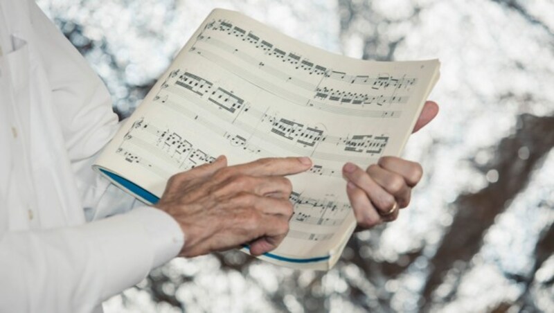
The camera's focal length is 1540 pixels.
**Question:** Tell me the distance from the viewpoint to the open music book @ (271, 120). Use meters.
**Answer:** Approx. 1.48 metres

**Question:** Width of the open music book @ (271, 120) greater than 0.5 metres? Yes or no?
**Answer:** No

